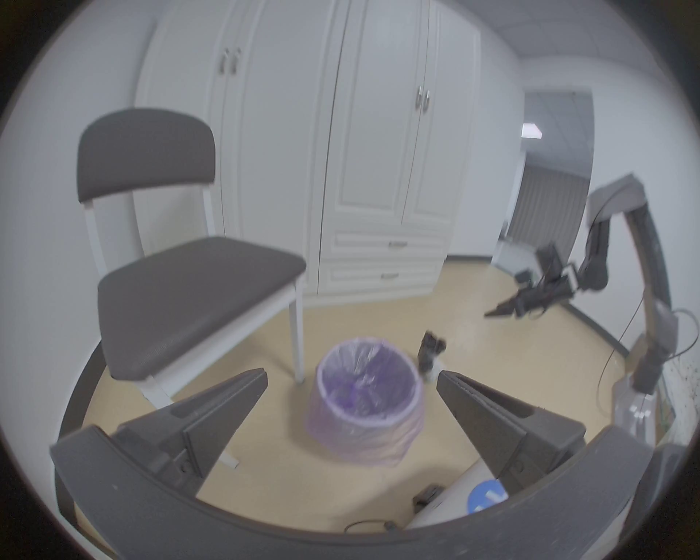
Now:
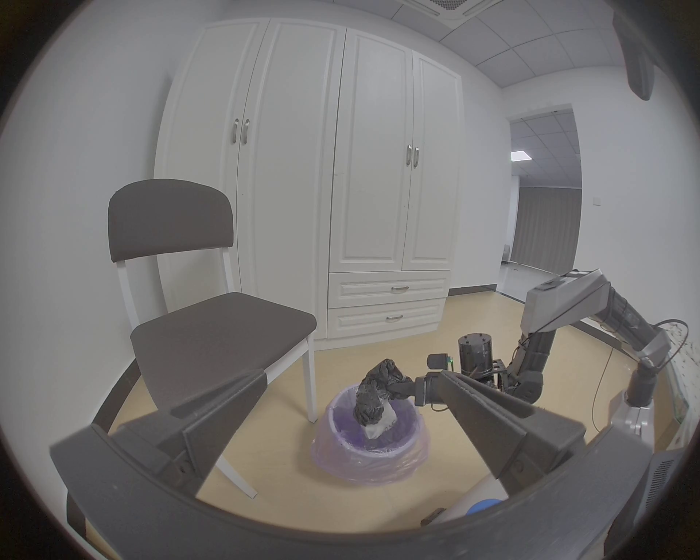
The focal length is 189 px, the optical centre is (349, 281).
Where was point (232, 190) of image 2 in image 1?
[216, 123]
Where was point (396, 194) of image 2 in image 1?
[403, 140]
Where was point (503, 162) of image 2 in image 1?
[514, 132]
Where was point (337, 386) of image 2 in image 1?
[327, 344]
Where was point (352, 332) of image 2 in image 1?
[344, 287]
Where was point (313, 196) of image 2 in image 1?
[309, 132]
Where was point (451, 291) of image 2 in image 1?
[448, 257]
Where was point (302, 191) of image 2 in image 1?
[296, 126]
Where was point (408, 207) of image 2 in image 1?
[414, 156]
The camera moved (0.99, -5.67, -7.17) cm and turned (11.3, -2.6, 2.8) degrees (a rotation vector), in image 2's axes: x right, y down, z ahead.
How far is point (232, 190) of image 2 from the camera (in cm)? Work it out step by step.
In image 1: (216, 123)
Lens distortion: too large to triangulate
Depth by eye ≈ 64.1 cm
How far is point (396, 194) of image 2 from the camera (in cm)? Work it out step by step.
In image 1: (403, 140)
Lens distortion: too large to triangulate
Depth by eye ≈ 86.6 cm
